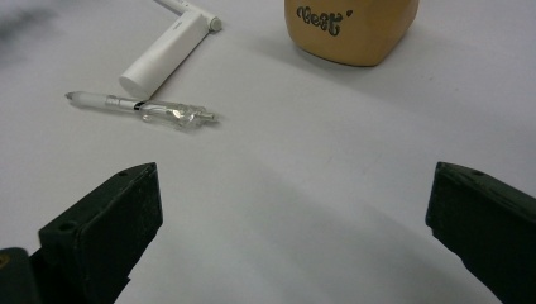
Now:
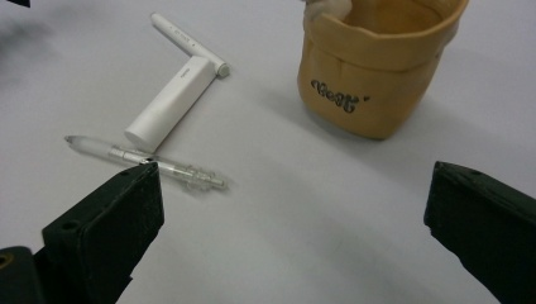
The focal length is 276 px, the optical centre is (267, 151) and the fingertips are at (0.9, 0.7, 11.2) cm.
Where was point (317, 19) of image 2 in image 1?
out of view
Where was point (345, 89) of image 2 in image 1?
[328, 7]
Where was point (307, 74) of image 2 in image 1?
[293, 4]
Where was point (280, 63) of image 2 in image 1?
[270, 14]
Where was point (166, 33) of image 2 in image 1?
[161, 0]
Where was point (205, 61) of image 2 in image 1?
[196, 14]
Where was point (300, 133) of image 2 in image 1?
[290, 70]
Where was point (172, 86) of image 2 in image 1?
[165, 38]
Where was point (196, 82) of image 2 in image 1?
[189, 33]
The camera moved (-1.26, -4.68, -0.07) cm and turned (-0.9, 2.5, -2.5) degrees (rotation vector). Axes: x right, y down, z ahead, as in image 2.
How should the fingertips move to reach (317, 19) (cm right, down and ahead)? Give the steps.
Match in image 1: out of view, so can't triangulate
Estimated depth ≈ 13.9 cm
Right of the camera = (x − centre x) × depth ÷ focal length = (317 − 267) × 13.9 ÷ 276 = 2.5 cm
Down from the camera = (y − centre y) × depth ÷ focal length = (19 − 151) × 13.9 ÷ 276 = -6.6 cm
From the fingertips = (right, down, depth) − fingertips = (2.5, -6.6, 13.9) − (0.9, 0.7, 11.2) = (1.6, -7.3, 2.7) cm
Is that point where the fingertips would close? no
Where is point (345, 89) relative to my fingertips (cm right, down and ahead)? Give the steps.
Match in image 1: (328, 7)
Lens distortion: small
With the camera's turn undone = (328, 7) rotated by (0.9, -2.5, 2.5) degrees = (322, 5)
Disparity in y = 5 − 89 = -84 px
Pixels from centre = 5 − 151 = -146 px
Depth = (focal length × move down − pixels from centre × move ahead) ÷ disparity = (276 × (-4.68) − (-146) × (-0.07)) ÷ (-84) = (-1291.68 − 10.22) ÷ (-84) = -1301.9 ÷ (-84) = 15.5 cm
Right of the camera = (x − centre x) × depth ÷ focal length = (345 − 267) × 15.5 ÷ 276 = 4.4 cm
Down from the camera = (y − centre y) × depth ÷ focal length = (89 − 151) × 15.5 ÷ 276 = -3.5 cm
From the fingertips = (right, down, depth) − fingertips = (4.4, -3.5, 15.5) − (0.9, 0.7, 11.2) = (3.5, -4.2, 4.3) cm
Is that point where the fingertips would close? no
